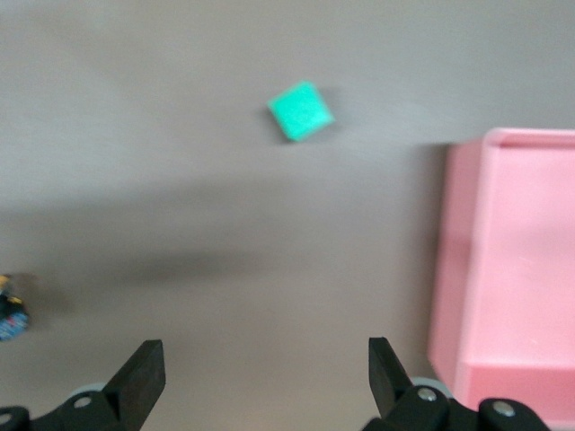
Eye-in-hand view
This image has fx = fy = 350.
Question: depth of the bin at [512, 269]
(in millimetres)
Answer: About 459 millimetres from the camera.

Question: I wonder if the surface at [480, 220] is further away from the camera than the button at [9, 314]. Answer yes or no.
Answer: No

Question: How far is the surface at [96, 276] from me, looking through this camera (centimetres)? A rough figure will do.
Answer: That's 47 centimetres.

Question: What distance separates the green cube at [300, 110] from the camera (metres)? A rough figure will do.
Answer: 0.38 metres, roughly.

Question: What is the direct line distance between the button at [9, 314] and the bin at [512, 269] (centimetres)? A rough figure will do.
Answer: approx 66 centimetres

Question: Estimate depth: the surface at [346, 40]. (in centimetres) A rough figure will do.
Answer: About 41 centimetres from the camera.

